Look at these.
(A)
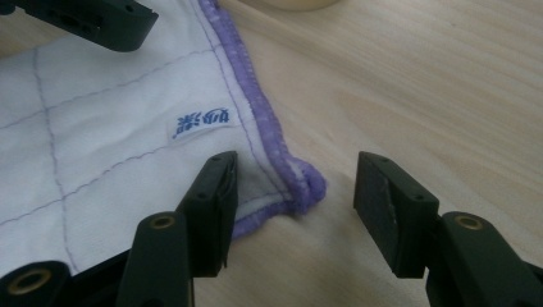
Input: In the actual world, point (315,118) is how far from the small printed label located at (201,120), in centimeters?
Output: 5.1 centimetres.
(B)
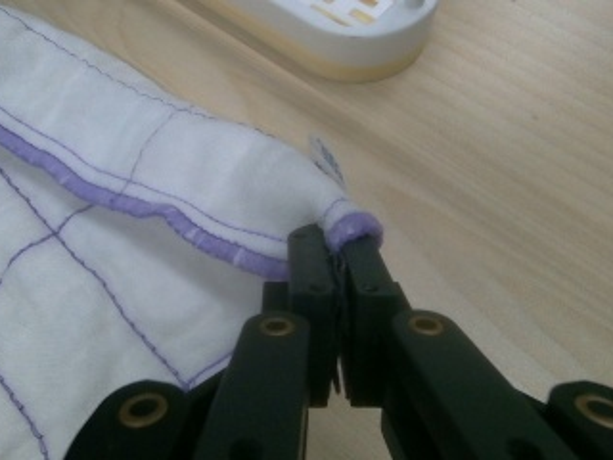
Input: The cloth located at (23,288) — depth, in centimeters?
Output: 14.1 centimetres.
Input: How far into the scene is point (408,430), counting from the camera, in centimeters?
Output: 6.6 centimetres.
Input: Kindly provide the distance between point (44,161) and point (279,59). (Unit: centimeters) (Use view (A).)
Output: 12.0 centimetres.
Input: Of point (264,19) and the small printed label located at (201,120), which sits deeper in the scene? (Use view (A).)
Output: Point (264,19).
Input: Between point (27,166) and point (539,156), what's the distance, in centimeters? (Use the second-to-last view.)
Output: 22.5 centimetres.
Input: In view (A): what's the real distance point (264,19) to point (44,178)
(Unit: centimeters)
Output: 13.0 centimetres.
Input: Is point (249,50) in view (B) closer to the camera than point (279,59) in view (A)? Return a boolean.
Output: False
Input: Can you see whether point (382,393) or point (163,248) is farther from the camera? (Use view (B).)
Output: Point (163,248).
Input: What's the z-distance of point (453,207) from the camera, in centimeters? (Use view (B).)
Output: 15.8 centimetres.
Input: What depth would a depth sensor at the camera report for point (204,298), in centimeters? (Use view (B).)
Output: 13.7 centimetres.
